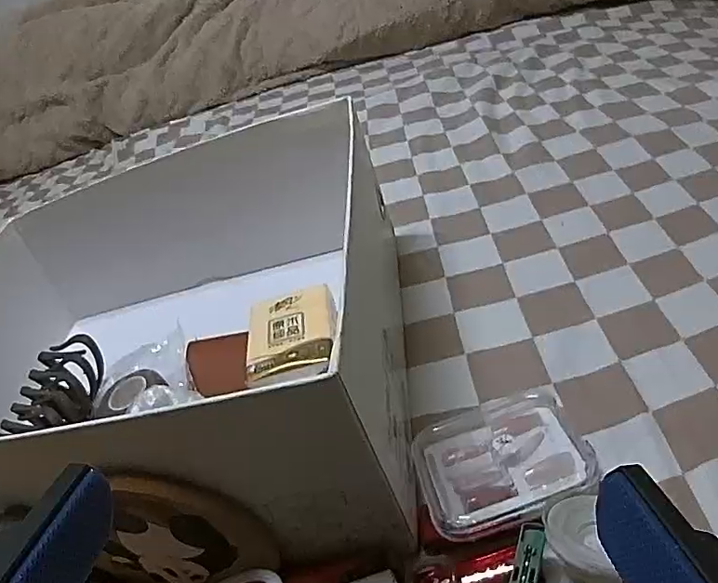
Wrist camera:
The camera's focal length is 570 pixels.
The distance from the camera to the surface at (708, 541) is 7.3 cm.
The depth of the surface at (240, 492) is 19.6 cm.
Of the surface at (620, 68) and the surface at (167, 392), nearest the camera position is the surface at (167, 392).
